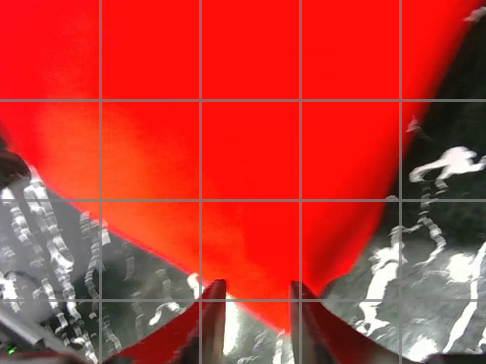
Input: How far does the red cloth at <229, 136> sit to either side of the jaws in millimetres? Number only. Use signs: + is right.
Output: -12
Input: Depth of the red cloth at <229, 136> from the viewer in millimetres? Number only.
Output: 164
